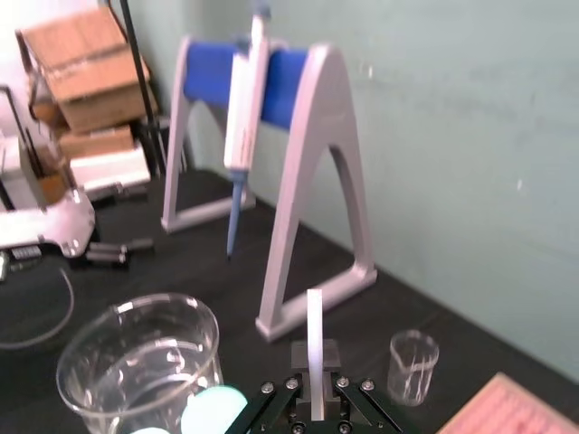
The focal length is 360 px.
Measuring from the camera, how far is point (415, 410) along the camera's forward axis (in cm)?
30.2

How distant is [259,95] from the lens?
33.2 cm

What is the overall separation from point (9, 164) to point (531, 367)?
134.4 cm

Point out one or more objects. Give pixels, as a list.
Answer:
- rod (314, 334)

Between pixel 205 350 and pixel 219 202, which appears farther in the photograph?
pixel 219 202

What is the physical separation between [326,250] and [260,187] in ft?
2.331

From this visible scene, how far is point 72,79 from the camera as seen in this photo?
4.757ft

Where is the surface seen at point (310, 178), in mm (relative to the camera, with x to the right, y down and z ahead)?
(16, -40, 323)

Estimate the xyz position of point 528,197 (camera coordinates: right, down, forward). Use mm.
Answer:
(361, -39, 541)

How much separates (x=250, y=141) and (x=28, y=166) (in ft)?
4.286

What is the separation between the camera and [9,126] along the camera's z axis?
2088 millimetres

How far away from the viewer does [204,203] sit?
65.8 cm

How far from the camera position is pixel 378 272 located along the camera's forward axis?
46.3 centimetres

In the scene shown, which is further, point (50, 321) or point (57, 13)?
point (57, 13)

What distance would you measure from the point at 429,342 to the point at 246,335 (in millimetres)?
183

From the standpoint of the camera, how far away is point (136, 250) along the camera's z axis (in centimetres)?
34.2

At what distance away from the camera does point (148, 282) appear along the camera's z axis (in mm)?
462

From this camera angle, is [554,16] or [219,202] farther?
[219,202]
